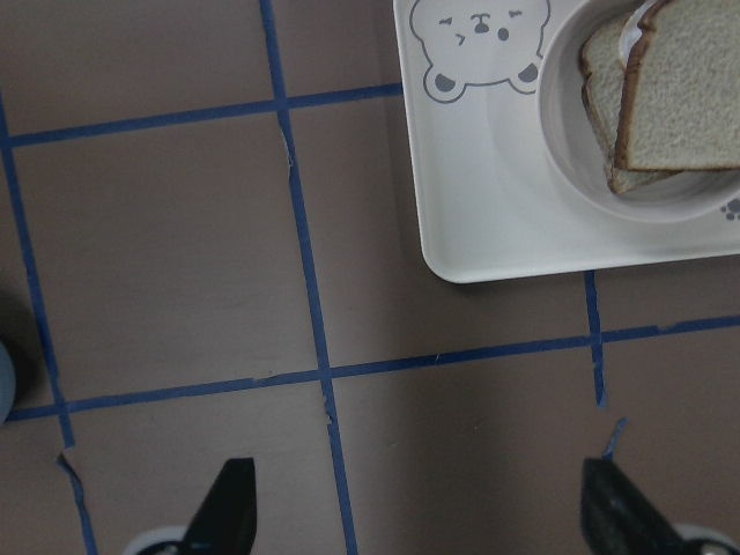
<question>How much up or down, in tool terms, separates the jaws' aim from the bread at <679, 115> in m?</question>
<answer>up by 0.155</answer>
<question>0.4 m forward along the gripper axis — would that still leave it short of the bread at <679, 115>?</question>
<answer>no</answer>
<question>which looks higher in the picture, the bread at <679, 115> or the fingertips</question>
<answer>the bread at <679, 115></answer>
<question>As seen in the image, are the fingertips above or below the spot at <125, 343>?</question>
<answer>below</answer>
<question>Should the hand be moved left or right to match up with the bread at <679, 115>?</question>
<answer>right</answer>
